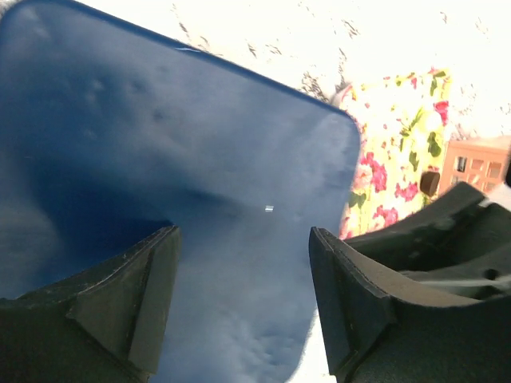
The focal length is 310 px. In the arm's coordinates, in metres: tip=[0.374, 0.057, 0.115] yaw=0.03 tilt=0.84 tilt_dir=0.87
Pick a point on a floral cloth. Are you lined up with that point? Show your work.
Floral cloth: at (400, 113)
Going straight down, the gripper lands at: (224, 223)
Gap right in the image ≈ 0.281 m
Gap up in the image ≈ 0.050 m
Image right, in the arm's axes = (cos(yaw), sin(yaw)) = (cos(0.03), sin(0.03)) = (1.000, 0.030)
Image up, in the arm's axes = (-sin(yaw), cos(yaw)) = (-0.030, 1.000)
Move = gap right * image right + gap up * image up = 0.281 * (1.000, 0.030) + 0.050 * (-0.030, 1.000) = (0.280, 0.058) m
Goal = tip + move = (0.374, 0.057) + (0.280, 0.058) = (0.654, 0.115) m
Length of the move = sqrt(0.280^2 + 0.058^2) = 0.286 m
Lined up (within 0.02 m)? 0.286 >= 0.02, so no
